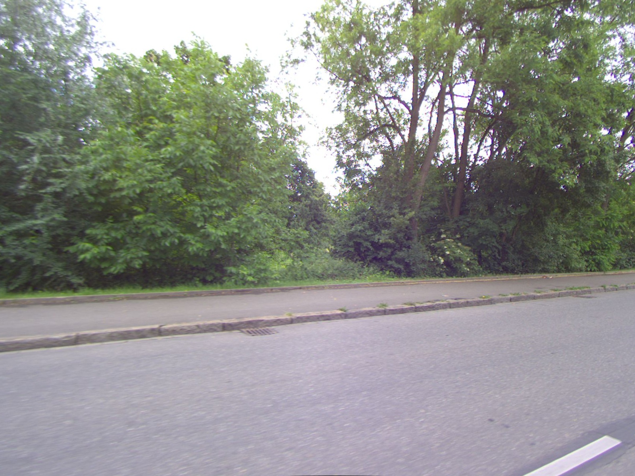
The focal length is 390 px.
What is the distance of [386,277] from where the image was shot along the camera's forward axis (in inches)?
459

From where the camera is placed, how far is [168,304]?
747 cm

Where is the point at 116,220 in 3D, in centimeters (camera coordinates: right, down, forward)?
(-518, -43, 1036)

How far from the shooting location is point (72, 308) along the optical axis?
6.98 m

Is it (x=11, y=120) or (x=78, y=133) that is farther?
(x=11, y=120)

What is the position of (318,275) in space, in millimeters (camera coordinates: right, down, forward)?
(34, 1084, 11835)

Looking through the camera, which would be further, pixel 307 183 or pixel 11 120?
pixel 307 183

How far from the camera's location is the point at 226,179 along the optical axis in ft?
34.4

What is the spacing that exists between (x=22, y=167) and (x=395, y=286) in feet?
30.4

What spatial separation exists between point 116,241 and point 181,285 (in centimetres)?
185

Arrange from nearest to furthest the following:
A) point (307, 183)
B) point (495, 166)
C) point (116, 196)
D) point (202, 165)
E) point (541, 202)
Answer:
point (202, 165) → point (116, 196) → point (495, 166) → point (541, 202) → point (307, 183)

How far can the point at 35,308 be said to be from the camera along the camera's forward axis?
6.84m

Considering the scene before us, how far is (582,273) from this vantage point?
50.3 ft

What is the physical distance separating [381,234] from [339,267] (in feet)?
5.73

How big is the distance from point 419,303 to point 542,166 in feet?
24.5

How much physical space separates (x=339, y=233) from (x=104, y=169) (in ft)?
25.2

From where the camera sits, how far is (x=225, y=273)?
11.8 meters

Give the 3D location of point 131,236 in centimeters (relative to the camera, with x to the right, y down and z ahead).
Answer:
(-442, -4, 958)

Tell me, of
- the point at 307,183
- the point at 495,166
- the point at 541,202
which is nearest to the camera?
the point at 495,166

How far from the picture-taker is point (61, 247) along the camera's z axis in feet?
34.3

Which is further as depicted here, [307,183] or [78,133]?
[307,183]

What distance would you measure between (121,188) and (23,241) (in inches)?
92.1

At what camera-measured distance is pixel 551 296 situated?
34.8 ft
